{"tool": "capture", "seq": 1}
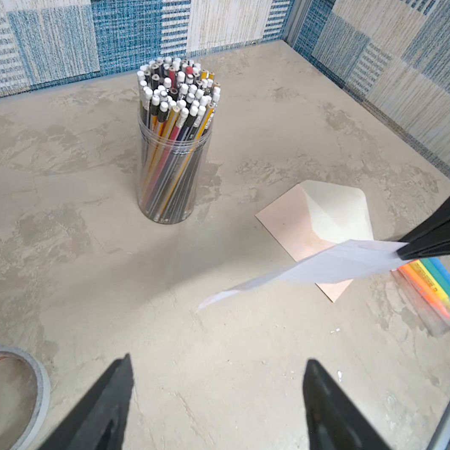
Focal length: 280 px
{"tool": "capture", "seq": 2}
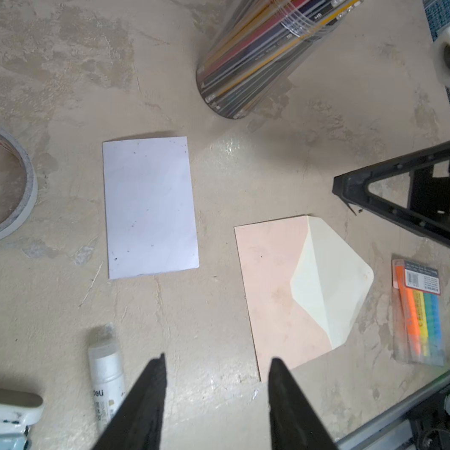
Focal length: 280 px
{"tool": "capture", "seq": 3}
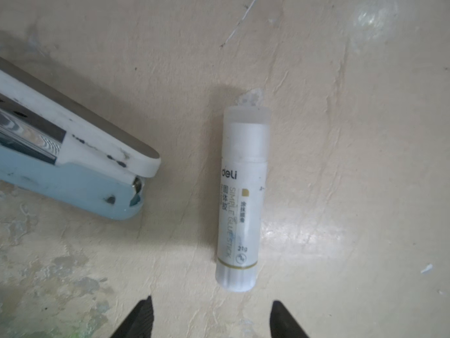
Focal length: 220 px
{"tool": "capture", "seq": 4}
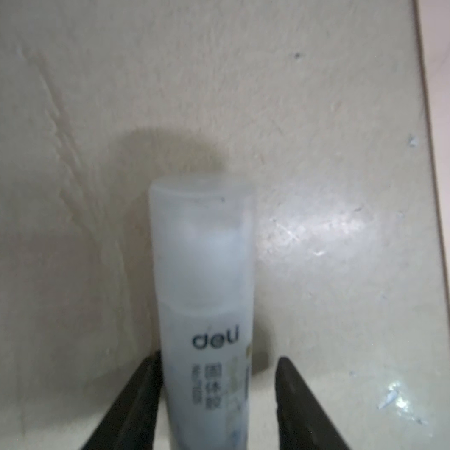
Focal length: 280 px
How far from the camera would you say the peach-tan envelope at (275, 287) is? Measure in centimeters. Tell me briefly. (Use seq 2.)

Around 33.7 centimeters.

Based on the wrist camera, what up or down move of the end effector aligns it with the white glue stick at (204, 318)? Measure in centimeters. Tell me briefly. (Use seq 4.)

Looks like 3.6 centimeters up.

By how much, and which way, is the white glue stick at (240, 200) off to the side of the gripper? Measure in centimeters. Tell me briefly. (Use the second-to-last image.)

Approximately 1.8 centimeters right.

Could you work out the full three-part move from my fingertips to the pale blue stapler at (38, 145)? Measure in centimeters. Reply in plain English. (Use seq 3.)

To get to the pale blue stapler at (38, 145): 8.0 centimeters left, 5.8 centimeters up and 4.2 centimeters forward.

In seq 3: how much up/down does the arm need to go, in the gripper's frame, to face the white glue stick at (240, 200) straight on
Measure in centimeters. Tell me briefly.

Approximately 3.1 centimeters up.

